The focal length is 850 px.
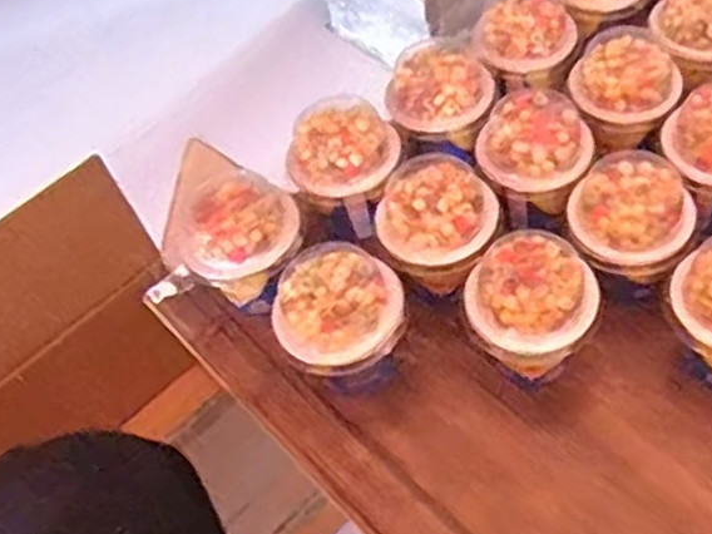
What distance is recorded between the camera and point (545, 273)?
1.401ft

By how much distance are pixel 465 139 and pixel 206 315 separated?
197 mm

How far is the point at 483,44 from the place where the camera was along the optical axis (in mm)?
555

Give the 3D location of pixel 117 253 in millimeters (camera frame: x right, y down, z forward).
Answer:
(-226, -13, 853)

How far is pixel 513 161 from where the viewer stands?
1.597ft

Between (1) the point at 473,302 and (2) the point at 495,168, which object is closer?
(1) the point at 473,302

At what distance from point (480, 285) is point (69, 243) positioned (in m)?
0.50

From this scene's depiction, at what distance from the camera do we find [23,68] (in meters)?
1.44

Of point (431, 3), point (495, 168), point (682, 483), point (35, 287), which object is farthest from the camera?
point (431, 3)

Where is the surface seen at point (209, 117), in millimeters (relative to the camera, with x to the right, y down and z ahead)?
(-226, -236, 1375)

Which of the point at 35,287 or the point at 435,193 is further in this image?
the point at 35,287

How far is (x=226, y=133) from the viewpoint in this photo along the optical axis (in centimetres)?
138.7

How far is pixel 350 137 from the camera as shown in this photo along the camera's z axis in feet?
1.70

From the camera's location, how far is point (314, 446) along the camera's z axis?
0.48 m

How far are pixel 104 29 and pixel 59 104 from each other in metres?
0.16

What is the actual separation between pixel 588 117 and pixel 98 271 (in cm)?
52.5

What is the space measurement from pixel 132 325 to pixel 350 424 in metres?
0.47

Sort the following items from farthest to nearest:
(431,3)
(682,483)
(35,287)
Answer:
(431,3)
(35,287)
(682,483)

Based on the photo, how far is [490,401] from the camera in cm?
47.6

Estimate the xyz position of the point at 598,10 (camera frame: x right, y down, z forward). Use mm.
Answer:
(167, -177, 567)

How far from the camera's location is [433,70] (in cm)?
53.3

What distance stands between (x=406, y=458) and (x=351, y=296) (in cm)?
9.8

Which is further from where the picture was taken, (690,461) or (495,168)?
(495,168)
